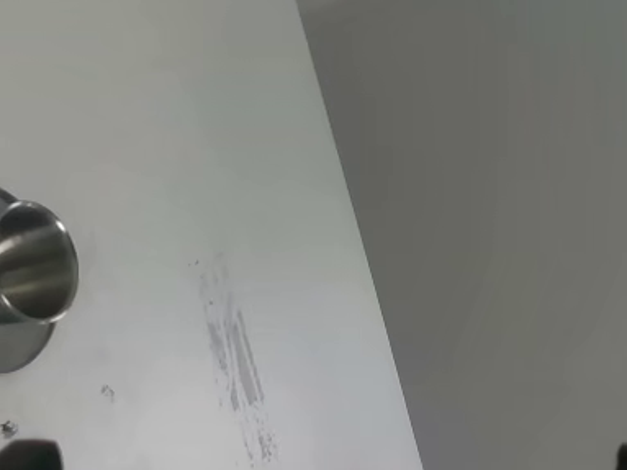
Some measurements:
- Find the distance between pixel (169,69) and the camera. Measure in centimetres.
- The camera is 68.0 centimetres from pixel (169,69).
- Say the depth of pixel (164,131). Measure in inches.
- 25.9 inches, roughly.
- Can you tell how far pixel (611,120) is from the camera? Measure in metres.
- 1.380 metres from the camera.
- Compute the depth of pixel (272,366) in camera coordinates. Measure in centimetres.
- Roughly 72.2 centimetres.
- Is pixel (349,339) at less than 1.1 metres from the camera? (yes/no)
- yes
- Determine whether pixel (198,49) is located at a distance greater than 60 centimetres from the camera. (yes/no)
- yes
